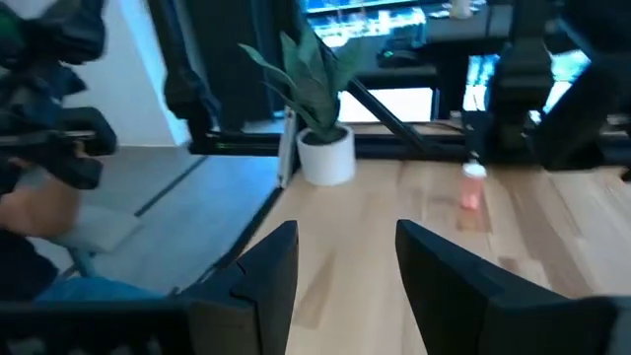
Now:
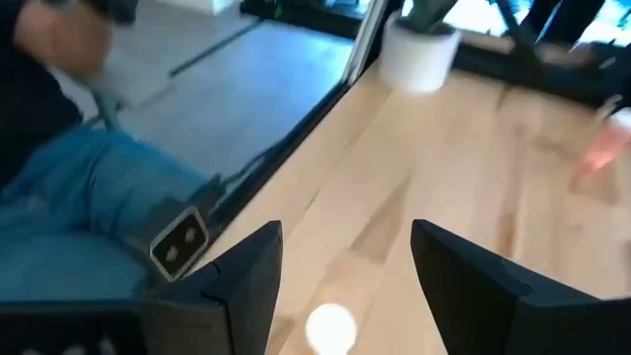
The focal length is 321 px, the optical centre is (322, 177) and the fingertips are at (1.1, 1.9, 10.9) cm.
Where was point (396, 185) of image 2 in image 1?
[322, 263]
